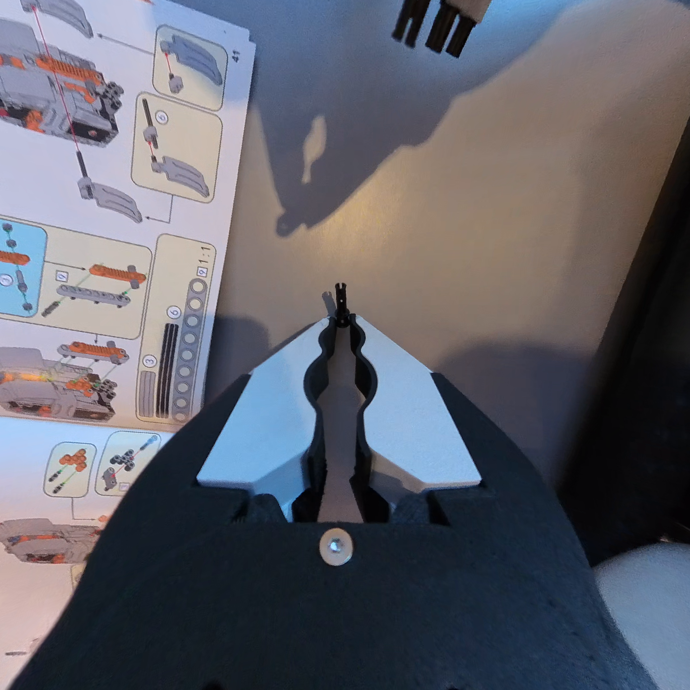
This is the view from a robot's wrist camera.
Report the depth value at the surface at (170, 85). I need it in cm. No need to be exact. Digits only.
12
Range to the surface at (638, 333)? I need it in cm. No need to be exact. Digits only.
17
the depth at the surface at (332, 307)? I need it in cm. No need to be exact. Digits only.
15
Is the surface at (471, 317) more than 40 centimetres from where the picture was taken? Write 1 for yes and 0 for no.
0
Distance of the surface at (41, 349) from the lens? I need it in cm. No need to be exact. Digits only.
13
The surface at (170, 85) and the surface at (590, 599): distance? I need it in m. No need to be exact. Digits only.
0.20
